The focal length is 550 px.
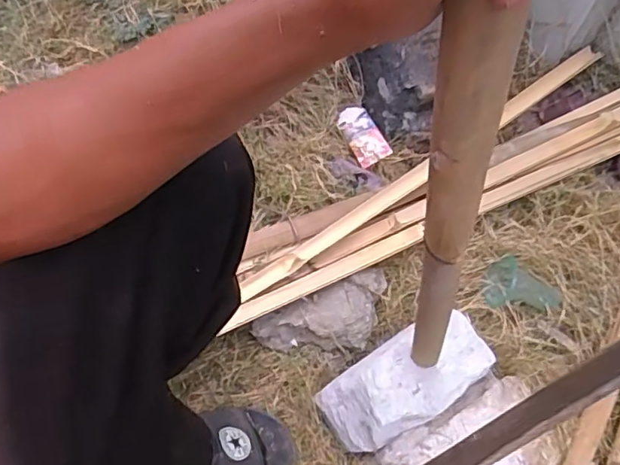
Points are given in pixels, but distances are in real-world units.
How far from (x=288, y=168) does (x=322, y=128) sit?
117 millimetres

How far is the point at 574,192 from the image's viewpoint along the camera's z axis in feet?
2.699

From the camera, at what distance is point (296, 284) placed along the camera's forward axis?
2.446 feet

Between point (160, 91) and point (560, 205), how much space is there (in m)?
0.736

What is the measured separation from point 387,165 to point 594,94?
1.256ft

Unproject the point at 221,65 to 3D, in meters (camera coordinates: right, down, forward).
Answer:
(-0.035, -0.065, 0.212)

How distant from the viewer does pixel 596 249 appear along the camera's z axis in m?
0.802

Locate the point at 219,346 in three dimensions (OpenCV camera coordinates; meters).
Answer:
(-0.126, 0.158, 0.755)

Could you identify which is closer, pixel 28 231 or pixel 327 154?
pixel 28 231

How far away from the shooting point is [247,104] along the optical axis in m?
0.229

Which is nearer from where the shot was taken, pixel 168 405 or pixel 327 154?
pixel 168 405

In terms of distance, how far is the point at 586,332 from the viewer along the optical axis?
753mm

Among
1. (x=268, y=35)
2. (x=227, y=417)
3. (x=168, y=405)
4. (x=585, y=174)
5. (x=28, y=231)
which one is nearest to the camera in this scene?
(x=268, y=35)

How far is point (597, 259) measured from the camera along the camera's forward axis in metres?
0.796

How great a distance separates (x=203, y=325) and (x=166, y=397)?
19.0 centimetres

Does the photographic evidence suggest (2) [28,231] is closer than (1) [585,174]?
Yes

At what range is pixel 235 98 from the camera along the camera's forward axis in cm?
22.3

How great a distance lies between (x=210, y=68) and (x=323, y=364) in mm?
588

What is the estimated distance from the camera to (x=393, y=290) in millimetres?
785

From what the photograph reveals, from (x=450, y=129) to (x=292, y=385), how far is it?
1.838 feet

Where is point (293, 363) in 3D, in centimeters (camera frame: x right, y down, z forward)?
(-2.4, 18.1, 75.2)

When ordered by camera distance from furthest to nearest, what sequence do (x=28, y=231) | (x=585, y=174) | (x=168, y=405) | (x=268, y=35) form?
(x=585, y=174) > (x=168, y=405) > (x=28, y=231) > (x=268, y=35)

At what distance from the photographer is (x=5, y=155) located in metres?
0.250
